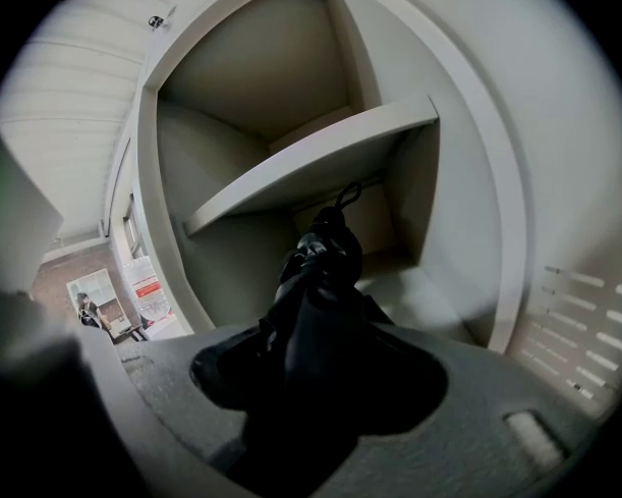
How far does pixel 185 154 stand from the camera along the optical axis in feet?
0.59

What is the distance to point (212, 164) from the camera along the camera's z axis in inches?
9.15

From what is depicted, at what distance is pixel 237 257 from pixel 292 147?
0.660 feet

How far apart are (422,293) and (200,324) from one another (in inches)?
11.68

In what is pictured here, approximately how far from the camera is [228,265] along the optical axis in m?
0.22

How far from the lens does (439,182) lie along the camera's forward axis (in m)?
0.11

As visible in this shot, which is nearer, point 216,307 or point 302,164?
point 302,164

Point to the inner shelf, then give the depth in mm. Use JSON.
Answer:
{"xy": [321, 156], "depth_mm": 105}

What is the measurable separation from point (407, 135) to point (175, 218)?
298mm

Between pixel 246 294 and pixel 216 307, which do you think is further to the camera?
pixel 246 294

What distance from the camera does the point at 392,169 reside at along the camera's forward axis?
0.807 feet

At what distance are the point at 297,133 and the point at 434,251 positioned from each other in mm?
486

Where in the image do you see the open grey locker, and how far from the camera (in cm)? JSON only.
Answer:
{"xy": [291, 162], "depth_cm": 11.2}

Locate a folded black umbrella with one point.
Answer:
[316, 294]

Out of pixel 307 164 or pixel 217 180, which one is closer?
pixel 307 164

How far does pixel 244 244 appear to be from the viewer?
26.9 centimetres

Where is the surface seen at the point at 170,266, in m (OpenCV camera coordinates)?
(-0.146, 0.019, 0.127)

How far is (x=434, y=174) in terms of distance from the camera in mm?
114

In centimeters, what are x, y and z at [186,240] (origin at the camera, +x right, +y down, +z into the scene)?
(-16.3, -1.0, 17.0)

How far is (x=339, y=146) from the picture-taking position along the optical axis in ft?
0.32
